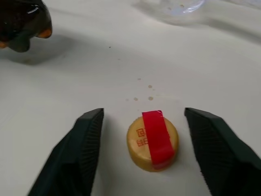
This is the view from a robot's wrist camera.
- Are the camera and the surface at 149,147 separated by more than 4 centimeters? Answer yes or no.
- Yes
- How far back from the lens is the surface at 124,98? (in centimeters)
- 12.7 centimeters
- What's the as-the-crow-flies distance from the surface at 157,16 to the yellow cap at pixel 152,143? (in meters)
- 0.183 meters
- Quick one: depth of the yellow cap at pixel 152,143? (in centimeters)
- 8.7 centimeters
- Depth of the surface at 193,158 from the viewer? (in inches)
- 3.8 inches
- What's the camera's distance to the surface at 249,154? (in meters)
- 0.061 meters
